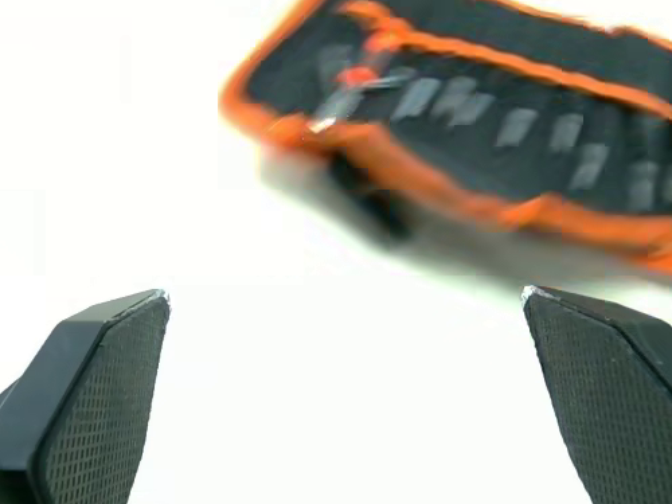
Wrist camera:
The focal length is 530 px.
[request] Camera-wise, the spot at pixel 644,49 or the spot at pixel 645,276, which is closer?
[reply] Closer: the spot at pixel 645,276
[request] Check whether the spot at pixel 561,406 lies at a greater depth than the spot at pixel 215,140. True or false?
[reply] false
[request] checking depth order, the spot at pixel 631,129 or the spot at pixel 598,434 nearer the camera?
[reply] The nearer one is the spot at pixel 598,434.
[request] The spot at pixel 410,289: less than 10 cm from camera? True or false?
[reply] false
